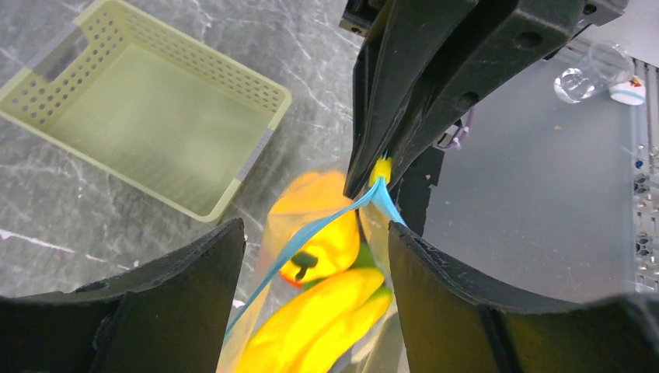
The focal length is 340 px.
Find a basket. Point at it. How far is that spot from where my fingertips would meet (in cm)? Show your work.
Where the fingertips would meet: at (314, 228), depth ~ 14.9 cm
Basket: at (131, 95), depth ~ 50.0 cm
Ahead = object depth - fingertip depth = 50.0 - 14.9 = 35.1 cm
Right of the fingertips ~ -29.0 cm
Down from the fingertips ~ -15.8 cm
Straight-line distance = sqrt(ahead**2 + right**2 + down**2) = sqrt(35.1**2 + (-29.0)**2 + (-15.8)**2) = 48.2 cm
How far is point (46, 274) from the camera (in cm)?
41.3
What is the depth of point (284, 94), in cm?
45.9
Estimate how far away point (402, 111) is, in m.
0.145
